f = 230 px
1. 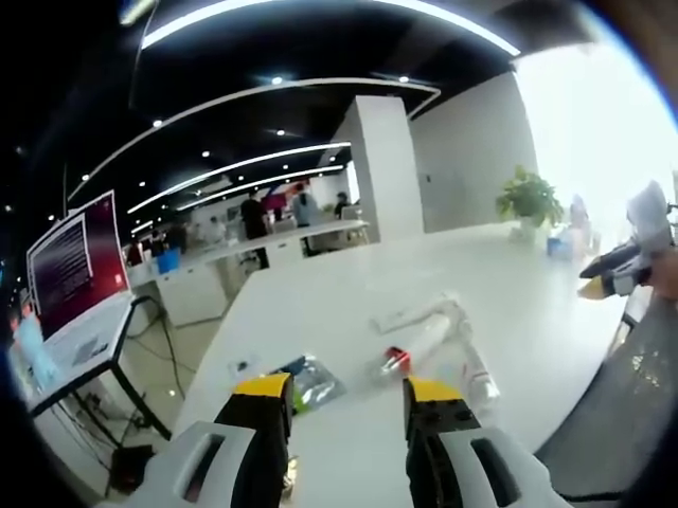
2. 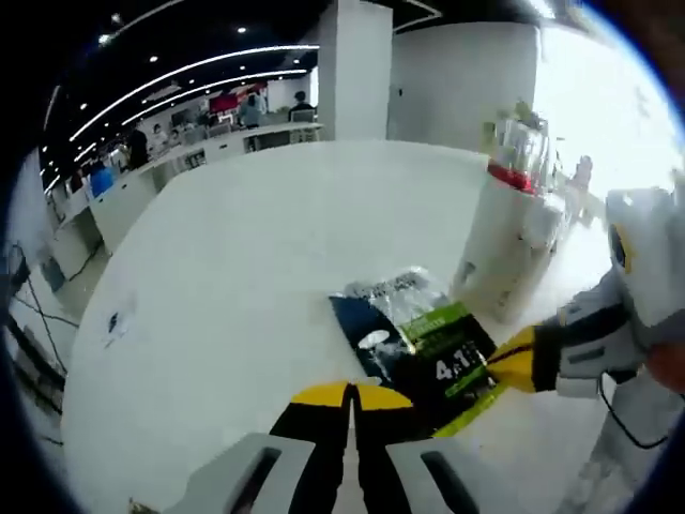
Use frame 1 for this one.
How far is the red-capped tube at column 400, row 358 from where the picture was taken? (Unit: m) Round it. The red-capped tube at column 400, row 358 sits about 0.30 m away.
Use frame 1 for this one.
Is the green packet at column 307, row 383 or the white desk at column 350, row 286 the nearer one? the green packet
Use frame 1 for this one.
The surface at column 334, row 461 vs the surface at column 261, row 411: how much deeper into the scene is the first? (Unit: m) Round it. Roughly 0.11 m.
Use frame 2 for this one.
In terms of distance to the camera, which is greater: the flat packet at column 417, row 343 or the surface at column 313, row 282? The surface at column 313, row 282 sits farther back.
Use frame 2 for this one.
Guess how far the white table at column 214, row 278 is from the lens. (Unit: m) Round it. Depth: 0.22 m.
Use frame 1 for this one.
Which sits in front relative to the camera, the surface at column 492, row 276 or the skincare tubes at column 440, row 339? I'd say the skincare tubes at column 440, row 339.
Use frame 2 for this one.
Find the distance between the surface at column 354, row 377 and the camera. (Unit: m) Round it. Somewhere near 0.15 m.
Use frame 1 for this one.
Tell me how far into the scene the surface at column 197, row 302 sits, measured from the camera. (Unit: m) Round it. I'd say 2.31 m.
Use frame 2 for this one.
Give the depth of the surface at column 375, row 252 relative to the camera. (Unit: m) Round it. The surface at column 375, row 252 sits about 0.26 m away.
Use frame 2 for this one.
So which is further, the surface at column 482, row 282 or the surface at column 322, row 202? The more distant is the surface at column 322, row 202.
